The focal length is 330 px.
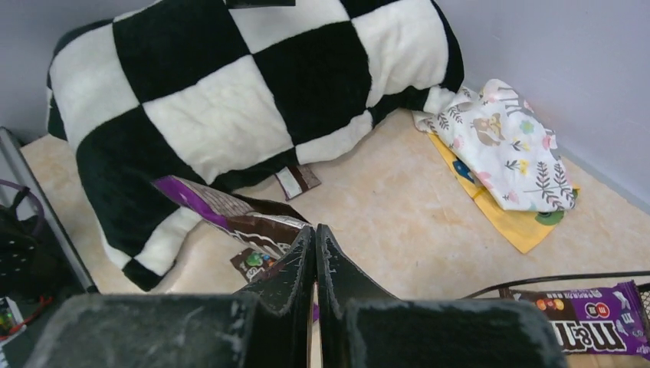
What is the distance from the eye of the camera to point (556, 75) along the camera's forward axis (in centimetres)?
55.7

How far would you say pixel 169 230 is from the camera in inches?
18.13

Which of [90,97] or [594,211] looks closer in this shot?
[90,97]

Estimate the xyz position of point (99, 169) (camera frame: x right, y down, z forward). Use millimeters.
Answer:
(-276, -21, 400)

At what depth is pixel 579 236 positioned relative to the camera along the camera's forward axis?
0.508 meters

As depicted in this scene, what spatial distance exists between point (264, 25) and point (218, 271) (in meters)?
0.342

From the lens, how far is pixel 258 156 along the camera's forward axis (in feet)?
1.538

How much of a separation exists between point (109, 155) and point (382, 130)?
419mm

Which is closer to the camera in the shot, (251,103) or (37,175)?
(251,103)

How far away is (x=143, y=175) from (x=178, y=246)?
0.119 metres

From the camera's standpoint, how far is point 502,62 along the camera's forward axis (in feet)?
2.015

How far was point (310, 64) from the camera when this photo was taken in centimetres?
44.5

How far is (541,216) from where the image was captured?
0.517 metres

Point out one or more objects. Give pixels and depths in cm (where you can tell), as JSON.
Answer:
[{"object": "purple candy bag", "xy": [230, 214]}, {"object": "orange sheet", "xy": [513, 221], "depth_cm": 51.2}, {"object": "purple shelf bag", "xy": [586, 325], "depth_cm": 27.1}]

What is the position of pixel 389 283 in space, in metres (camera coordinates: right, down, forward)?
(0.091, 0.137, 0.468)

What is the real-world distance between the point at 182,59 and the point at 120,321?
0.446m

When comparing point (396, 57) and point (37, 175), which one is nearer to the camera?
point (396, 57)

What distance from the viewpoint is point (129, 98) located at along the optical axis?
15.67 inches
